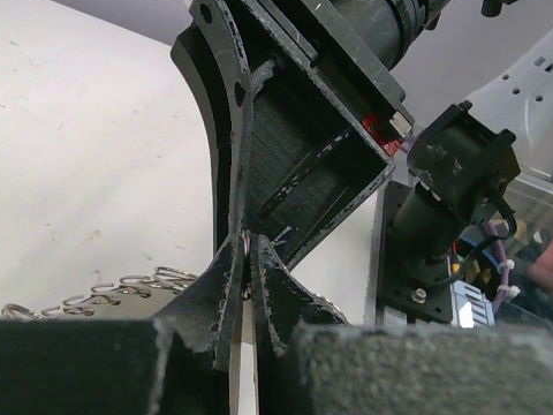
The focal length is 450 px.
Tell me: point (255, 167) or point (499, 112), which is nearer the camera?
A) point (255, 167)
B) point (499, 112)
-> A) point (255, 167)
Which one is closer up, point (453, 45) or point (92, 262)?
A) point (92, 262)
B) point (453, 45)
-> A) point (92, 262)
Out of point (483, 96) and point (445, 65), which one is the farther away?
A) point (483, 96)
B) point (445, 65)
-> B) point (445, 65)
Range to point (167, 55)?
A) 65.3 cm
B) 41.8 cm
-> A) 65.3 cm
